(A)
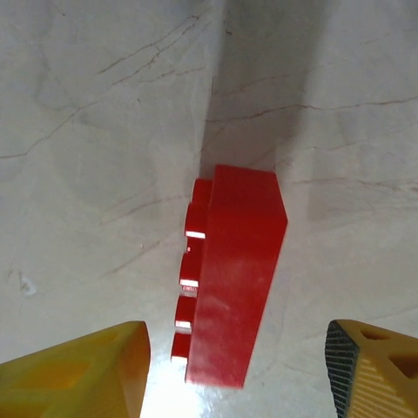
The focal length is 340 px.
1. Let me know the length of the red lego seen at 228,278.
68mm.
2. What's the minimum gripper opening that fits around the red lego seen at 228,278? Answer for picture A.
25mm.
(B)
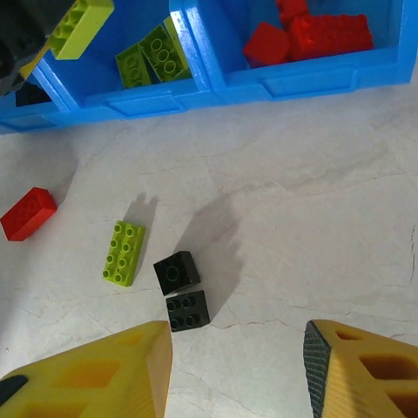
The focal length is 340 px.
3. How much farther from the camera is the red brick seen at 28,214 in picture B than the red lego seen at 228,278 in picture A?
304mm.
